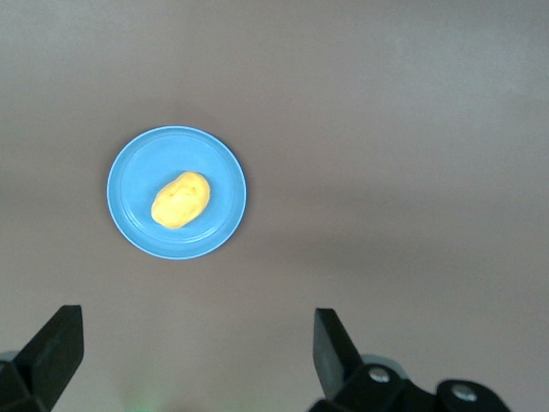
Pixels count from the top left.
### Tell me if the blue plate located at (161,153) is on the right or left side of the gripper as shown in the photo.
left

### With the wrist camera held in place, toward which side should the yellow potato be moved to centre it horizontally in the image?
right

